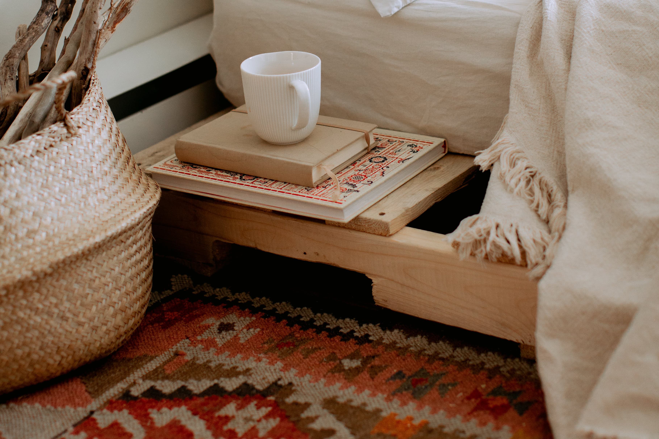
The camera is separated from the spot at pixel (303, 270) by 103.6 cm.
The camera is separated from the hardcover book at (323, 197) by 86.3 cm.
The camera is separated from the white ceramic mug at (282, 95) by 87.8 cm.
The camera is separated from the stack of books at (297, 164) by 88.1 cm.
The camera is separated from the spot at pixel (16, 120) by 86.2 cm.
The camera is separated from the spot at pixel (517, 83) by 89.0 cm.
